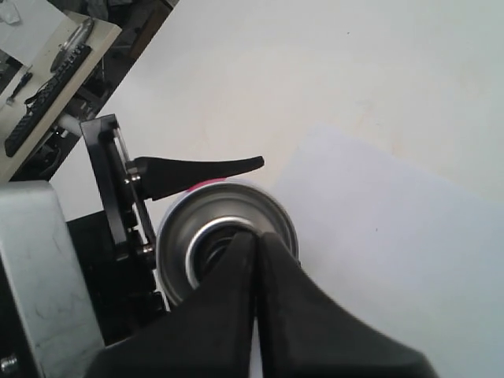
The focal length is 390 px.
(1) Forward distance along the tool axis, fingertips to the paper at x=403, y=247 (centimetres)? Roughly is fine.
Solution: 12 centimetres forward.
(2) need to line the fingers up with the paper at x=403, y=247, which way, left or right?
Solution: Going by the photo, right.
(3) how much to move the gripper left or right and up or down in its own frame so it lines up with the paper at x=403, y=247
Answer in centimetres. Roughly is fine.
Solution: Go 10 centimetres right and 6 centimetres down.
